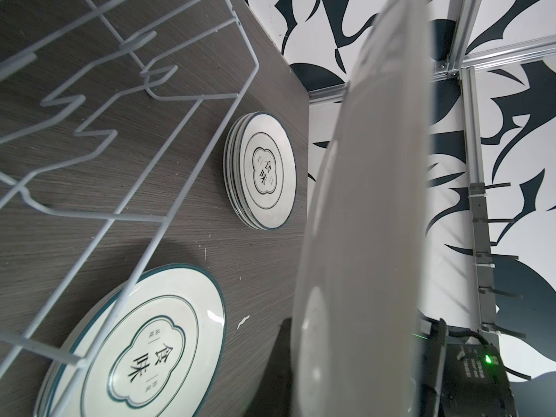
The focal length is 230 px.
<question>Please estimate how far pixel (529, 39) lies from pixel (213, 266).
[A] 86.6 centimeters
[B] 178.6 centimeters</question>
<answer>A</answer>
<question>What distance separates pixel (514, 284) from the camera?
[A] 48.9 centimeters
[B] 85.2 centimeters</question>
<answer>A</answer>
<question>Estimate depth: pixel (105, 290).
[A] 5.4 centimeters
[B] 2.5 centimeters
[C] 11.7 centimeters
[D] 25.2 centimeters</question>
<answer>D</answer>
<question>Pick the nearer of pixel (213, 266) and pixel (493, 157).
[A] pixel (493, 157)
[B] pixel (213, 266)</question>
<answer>B</answer>
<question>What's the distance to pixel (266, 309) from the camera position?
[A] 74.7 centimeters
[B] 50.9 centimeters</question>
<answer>B</answer>
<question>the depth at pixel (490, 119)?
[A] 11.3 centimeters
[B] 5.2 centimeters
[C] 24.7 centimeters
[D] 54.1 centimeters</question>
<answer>D</answer>
